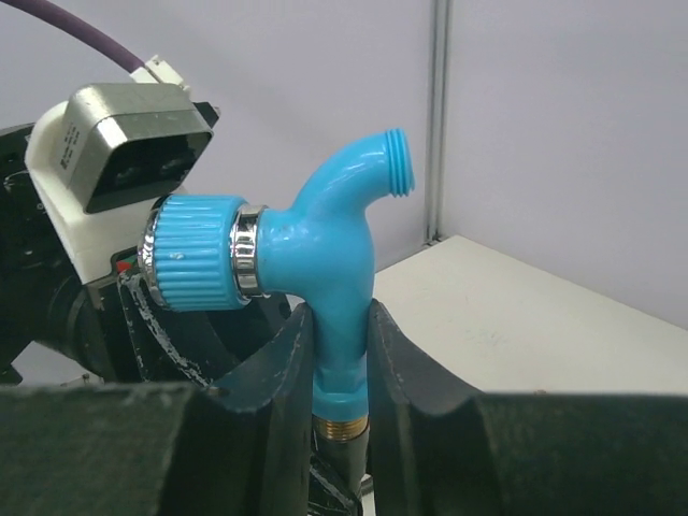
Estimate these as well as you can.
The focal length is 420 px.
[INFO] the spot at (500, 123) z-depth: 761 mm
[INFO] more distant of the spot at (413, 395) / the spot at (525, 386): The spot at (525, 386)
[INFO] the spot at (344, 190) depth value: 119 mm
[INFO] direct distance the spot at (499, 309)–the spot at (195, 112): 657 mm
[INFO] the spot at (392, 131) observed depth: 118 mm
[INFO] the spot at (500, 123) / the spot at (344, 190) distance: 740 mm
